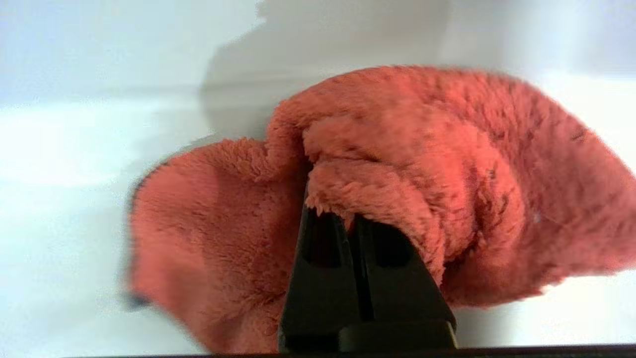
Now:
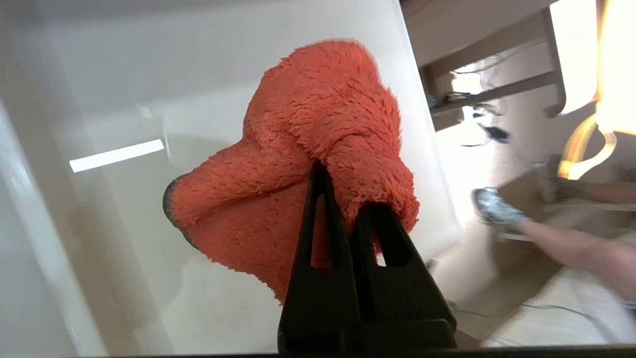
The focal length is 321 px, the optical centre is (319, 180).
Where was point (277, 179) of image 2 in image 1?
moved
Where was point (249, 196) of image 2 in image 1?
moved
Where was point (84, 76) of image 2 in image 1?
out of view
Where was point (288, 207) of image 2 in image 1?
moved
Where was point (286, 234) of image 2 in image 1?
moved
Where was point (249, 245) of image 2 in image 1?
moved
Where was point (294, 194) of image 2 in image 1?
moved
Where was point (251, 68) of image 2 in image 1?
out of view
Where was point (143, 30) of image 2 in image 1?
out of view
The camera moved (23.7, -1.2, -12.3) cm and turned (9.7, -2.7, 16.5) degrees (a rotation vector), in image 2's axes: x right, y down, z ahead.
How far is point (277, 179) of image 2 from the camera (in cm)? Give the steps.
Same point in image 1: it moved, so can't triangulate
Depth ≈ 12.1 cm
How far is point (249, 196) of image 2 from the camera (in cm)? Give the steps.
Same point in image 1: it moved, so can't triangulate
Depth ≈ 12.7 cm
